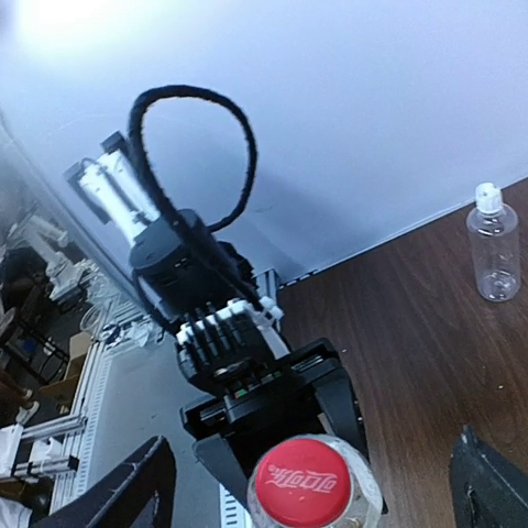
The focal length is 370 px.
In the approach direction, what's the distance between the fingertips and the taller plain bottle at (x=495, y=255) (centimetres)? 34.9 centimetres
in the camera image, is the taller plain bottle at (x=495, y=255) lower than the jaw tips No
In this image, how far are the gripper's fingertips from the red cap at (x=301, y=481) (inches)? 0.4 inches
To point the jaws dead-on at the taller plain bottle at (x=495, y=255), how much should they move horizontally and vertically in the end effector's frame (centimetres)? Right 24.2 centimetres, down 8.4 centimetres
